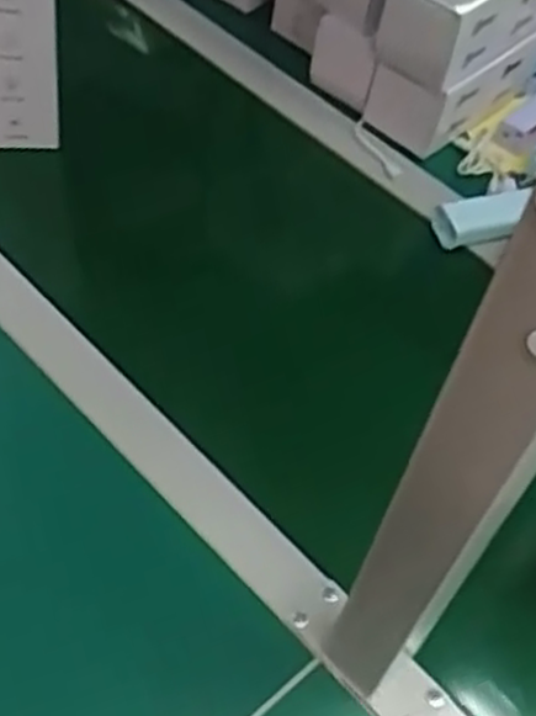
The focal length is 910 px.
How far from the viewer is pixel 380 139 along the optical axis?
0.872 m

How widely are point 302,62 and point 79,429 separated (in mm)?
484

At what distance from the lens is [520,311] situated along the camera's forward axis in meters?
0.289

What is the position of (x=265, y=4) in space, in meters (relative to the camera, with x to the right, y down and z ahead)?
(-0.004, -0.375, 0.985)

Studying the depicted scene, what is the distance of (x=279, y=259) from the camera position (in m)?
1.243

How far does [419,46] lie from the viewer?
31.13 inches

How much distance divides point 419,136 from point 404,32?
9.1 centimetres

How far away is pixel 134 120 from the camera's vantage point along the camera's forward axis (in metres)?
1.190

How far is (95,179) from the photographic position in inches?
49.66

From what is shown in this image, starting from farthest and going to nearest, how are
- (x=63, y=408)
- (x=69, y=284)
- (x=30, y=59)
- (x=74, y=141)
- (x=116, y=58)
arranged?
1. (x=69, y=284)
2. (x=74, y=141)
3. (x=116, y=58)
4. (x=30, y=59)
5. (x=63, y=408)

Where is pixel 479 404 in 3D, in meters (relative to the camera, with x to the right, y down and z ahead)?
(0.075, 0.017, 0.327)

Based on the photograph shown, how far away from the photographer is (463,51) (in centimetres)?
77.3

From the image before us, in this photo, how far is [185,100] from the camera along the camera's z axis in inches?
46.07

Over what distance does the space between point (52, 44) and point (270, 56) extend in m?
0.307

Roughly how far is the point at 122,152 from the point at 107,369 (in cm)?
62.7

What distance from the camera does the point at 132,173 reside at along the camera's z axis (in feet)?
4.125

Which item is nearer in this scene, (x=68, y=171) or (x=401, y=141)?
(x=401, y=141)

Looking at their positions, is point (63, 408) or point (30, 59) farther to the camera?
point (30, 59)

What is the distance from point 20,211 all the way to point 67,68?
0.257 m

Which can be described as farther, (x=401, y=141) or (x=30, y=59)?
(x=401, y=141)

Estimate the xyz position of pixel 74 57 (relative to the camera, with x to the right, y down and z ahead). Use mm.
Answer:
(-231, -358, 1091)

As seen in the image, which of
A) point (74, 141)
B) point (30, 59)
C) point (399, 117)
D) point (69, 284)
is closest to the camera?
point (30, 59)

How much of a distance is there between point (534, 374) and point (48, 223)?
1103 mm
